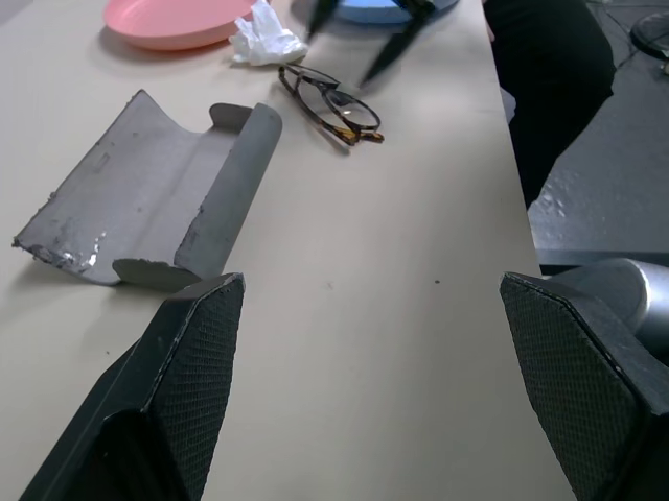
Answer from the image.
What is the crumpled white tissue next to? It is next to a pair of glasses.
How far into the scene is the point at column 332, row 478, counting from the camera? 17.4 centimeters
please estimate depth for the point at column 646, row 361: 6.2 centimeters
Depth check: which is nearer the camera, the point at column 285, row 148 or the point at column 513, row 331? the point at column 513, row 331
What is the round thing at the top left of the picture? A pink plate or shallow dish
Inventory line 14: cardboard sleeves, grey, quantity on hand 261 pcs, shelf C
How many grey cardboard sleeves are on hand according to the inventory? 261 pcs
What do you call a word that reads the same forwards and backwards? A palindrome
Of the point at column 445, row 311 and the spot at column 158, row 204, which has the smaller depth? the point at column 445, row 311
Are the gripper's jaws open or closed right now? The gripper is open, with a wide gap between its jaws.
